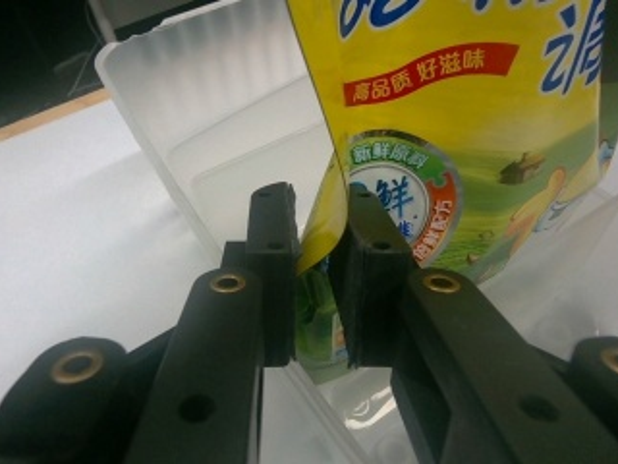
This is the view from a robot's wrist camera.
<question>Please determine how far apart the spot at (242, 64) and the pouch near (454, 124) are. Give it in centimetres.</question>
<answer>Approximately 19.3 centimetres.</answer>
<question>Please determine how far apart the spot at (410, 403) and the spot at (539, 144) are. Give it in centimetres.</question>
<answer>Approximately 5.9 centimetres.</answer>
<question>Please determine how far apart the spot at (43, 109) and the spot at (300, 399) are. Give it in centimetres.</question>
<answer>Approximately 180.9 centimetres.</answer>
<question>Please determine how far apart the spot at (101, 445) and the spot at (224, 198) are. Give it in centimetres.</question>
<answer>Approximately 19.9 centimetres.</answer>
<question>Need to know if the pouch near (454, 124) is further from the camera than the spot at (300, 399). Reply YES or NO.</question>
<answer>NO</answer>
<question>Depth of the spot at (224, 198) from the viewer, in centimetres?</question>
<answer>I'd estimate 24.2 centimetres.</answer>
